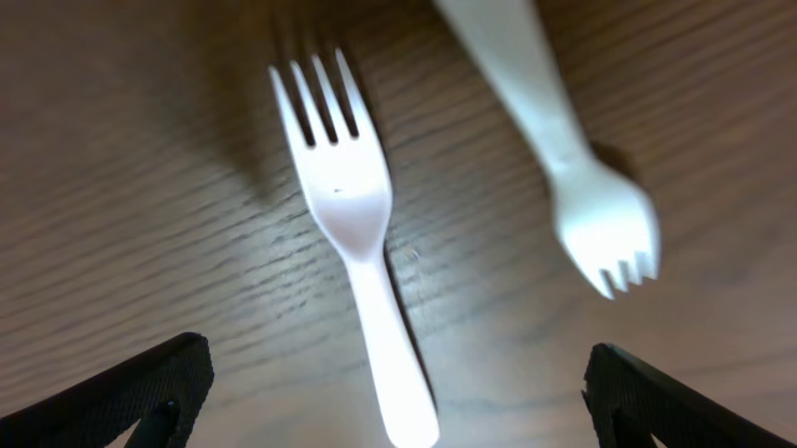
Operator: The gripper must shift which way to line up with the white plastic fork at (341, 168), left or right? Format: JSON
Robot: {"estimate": "left"}
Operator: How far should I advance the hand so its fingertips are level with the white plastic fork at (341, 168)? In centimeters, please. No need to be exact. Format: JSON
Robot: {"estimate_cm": 4}
